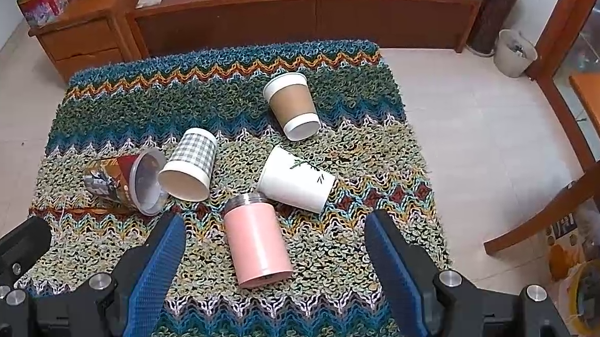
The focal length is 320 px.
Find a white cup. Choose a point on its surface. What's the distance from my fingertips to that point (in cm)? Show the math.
Where the fingertips would meet: at (279, 220), depth ~ 12.9 cm
White cup: at (296, 179), depth ~ 38.1 cm
Ahead = object depth - fingertip depth = 38.1 - 12.9 = 25.2 cm
Right of the fingertips ~ 2.3 cm
Down from the fingertips ~ 2.1 cm
Straight-line distance = sqrt(ahead**2 + right**2 + down**2) = sqrt(25.2**2 + 2.3**2 + 2.1**2) = 25.4 cm
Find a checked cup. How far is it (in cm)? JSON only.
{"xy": [192, 164], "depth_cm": 39.3}
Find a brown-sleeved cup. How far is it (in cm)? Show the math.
Pixel: (291, 106)
Opposite edges: (280, 75), (304, 139)
Apparent size = sqrt((304 - 280)**2 + (139 - 75)**2) = 68 px
Real size ~ 10.0 cm
Distance = focal length * real size / apparent size = 320 * 10.0 / 68 = 47.1 cm
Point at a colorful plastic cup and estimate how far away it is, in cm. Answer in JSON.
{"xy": [127, 183], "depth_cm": 36.9}
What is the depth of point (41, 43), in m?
1.183
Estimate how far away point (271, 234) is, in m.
0.347
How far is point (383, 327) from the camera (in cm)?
32.2
